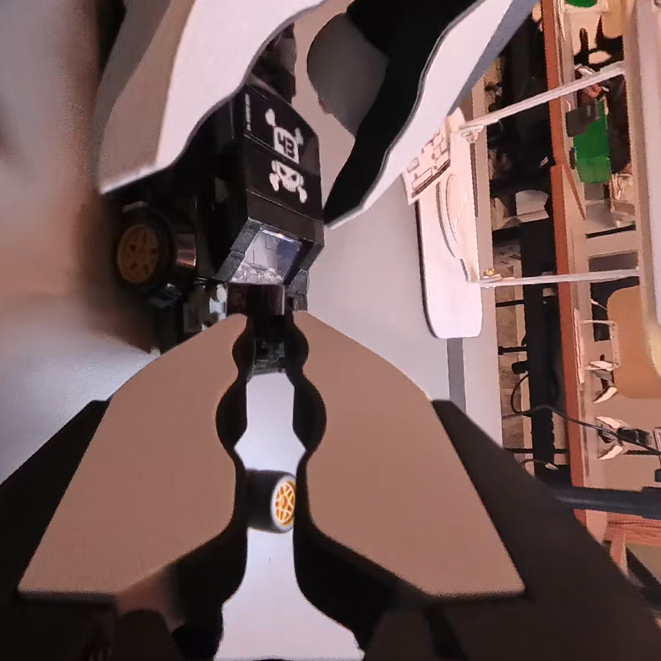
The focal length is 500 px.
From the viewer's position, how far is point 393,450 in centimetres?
8.5

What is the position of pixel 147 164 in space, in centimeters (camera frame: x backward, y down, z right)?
(-12.0, -4.0, -4.5)

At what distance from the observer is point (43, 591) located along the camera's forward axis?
58 millimetres

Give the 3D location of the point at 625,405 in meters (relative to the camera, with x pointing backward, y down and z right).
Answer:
(-3.245, 0.462, 1.735)

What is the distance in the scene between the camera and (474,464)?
0.277 ft

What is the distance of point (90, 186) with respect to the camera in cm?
14.7

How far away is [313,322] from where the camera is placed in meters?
0.121

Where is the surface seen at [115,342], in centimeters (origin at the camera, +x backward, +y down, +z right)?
(-14.9, 0.4, -6.7)

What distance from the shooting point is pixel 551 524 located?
2.96 inches

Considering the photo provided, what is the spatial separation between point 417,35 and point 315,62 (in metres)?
0.054

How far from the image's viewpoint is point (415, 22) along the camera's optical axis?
15.6 cm

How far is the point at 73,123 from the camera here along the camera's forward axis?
0.472 feet

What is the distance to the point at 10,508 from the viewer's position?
68 millimetres
